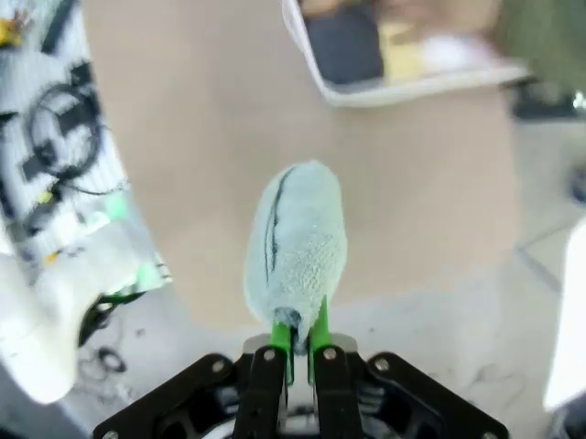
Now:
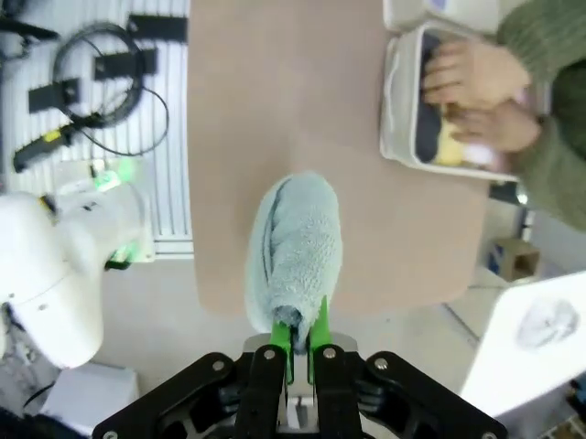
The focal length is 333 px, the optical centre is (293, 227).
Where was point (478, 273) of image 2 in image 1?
[565, 209]
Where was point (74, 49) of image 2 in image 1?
[38, 117]
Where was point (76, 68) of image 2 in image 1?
[45, 132]
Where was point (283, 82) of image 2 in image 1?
[185, 69]
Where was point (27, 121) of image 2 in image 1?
[26, 190]
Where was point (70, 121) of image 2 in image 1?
[56, 179]
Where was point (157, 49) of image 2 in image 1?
[96, 91]
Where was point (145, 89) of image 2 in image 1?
[101, 128]
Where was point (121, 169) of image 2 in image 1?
[109, 207]
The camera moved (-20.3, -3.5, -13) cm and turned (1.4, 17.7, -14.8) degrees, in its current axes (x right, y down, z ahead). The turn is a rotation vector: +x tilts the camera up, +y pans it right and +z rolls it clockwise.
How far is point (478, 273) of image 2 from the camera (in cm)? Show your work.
In image 1: (565, 209)
Lens distortion: too large to triangulate
Depth ≈ 181.0 cm
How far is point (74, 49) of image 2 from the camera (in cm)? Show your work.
In image 1: (38, 117)
Lens distortion: too large to triangulate
Depth ≈ 53.2 cm
